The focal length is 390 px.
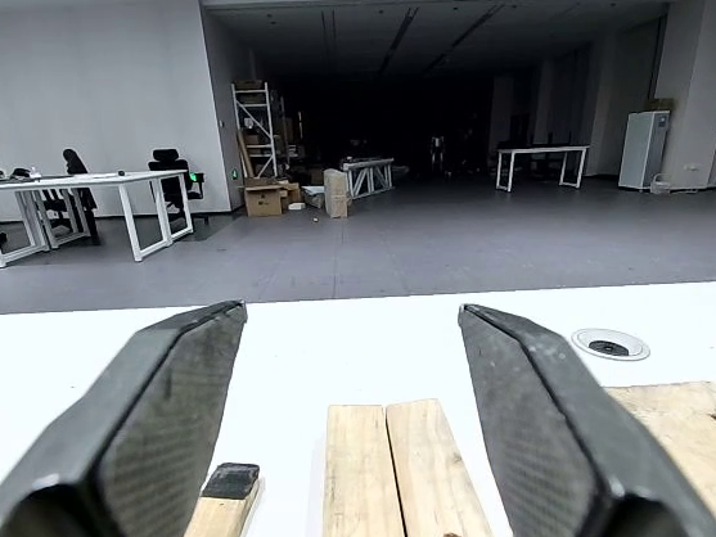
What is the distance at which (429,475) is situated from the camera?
0.187 metres

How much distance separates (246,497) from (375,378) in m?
0.143

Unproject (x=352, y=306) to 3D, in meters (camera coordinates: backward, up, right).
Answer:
(-0.445, -0.044, -0.006)

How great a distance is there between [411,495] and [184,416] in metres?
0.146

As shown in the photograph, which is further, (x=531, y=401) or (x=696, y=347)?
(x=696, y=347)

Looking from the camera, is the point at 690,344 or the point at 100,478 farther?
the point at 690,344

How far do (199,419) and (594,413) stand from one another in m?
0.067

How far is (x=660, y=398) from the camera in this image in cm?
23.0

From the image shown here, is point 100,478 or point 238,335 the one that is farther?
point 238,335

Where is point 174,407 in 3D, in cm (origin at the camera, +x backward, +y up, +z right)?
(-6.4, -2.3, -3.1)

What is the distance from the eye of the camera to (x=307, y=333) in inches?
15.25

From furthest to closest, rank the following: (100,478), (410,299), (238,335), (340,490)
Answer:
(410,299) > (340,490) > (238,335) > (100,478)

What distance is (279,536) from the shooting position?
187mm

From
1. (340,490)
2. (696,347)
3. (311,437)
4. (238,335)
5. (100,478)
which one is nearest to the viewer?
(100,478)

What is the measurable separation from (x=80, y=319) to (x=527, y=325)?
1.669 feet

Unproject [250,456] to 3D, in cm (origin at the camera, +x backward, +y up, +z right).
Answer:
(-23.7, -11.8, -6.8)

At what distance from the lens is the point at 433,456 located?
0.199 m

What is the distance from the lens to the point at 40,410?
29.0cm

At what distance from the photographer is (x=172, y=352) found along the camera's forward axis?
2.60 inches

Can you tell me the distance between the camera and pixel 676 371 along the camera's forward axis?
0.303 metres

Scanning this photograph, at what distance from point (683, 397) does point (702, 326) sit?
194 mm

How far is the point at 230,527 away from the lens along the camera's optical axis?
0.577 feet

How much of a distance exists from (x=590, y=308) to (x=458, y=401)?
0.231m
